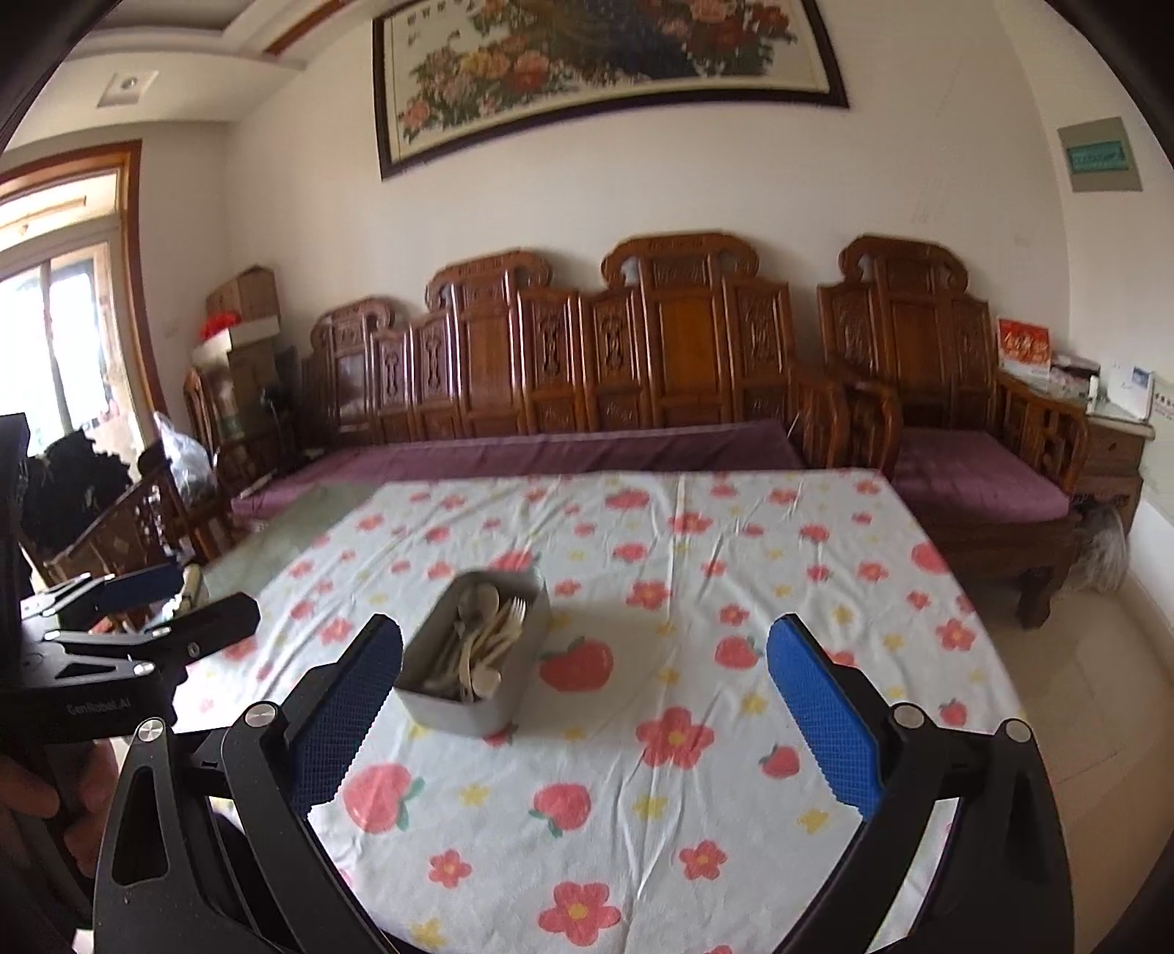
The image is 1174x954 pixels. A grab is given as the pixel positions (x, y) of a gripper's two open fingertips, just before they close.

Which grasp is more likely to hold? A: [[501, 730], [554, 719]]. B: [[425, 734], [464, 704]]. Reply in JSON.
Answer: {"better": "B", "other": "misses"}

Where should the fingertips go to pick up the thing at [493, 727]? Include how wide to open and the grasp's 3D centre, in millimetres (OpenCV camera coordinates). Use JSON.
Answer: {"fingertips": [[503, 656], [542, 679]], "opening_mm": 56, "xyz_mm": [-63, 174, 432]}

